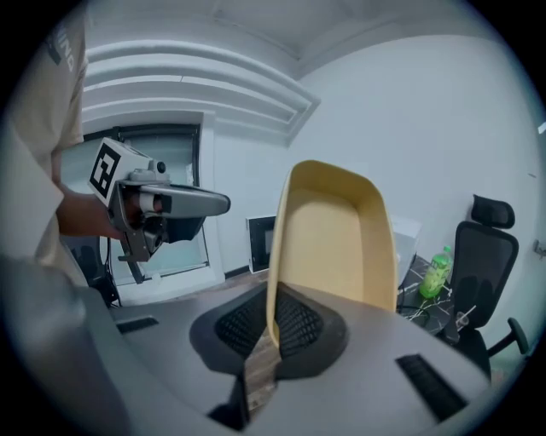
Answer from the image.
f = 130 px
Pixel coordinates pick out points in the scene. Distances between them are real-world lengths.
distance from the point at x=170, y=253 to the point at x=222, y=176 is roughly 107 cm
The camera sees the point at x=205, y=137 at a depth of 98 cm.
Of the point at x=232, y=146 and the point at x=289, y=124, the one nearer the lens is the point at x=232, y=146.
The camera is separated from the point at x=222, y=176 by 119 cm.
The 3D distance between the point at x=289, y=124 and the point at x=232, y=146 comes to 84 cm.
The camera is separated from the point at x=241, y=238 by 142 cm.
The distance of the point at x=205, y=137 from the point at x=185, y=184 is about 55 cm.
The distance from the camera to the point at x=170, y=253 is 122 cm.
